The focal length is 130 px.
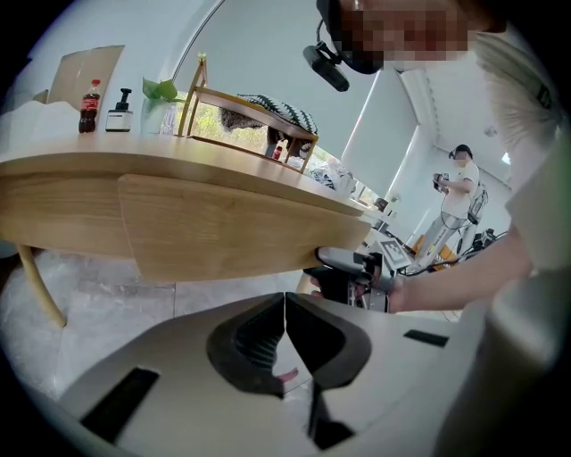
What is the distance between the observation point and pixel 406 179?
2166mm

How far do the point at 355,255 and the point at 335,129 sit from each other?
148.8 cm

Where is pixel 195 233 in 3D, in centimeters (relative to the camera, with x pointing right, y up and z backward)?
(-7.8, -0.5, -10.5)

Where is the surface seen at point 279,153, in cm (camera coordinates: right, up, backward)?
(-4.5, 59.7, -101.1)

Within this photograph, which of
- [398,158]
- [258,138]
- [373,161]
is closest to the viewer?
[258,138]

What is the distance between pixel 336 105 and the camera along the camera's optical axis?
1.01 metres

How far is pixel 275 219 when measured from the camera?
0.459 feet

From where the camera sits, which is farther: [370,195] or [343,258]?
[370,195]

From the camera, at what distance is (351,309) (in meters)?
0.07

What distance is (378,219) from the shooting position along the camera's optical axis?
88.25 inches

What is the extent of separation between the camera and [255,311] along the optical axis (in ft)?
0.25

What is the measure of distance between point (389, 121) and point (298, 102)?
152.6 cm

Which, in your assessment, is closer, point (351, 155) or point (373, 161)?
point (351, 155)

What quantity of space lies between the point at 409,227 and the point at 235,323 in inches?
162.36

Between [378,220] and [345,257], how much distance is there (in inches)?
106.17

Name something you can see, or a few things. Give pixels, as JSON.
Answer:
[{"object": "cola bottle", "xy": [90, 105]}, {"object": "pump bottle", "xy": [119, 111]}, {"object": "wooden rack", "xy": [251, 113]}]

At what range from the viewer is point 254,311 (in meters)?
0.08

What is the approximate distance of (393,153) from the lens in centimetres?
174.4
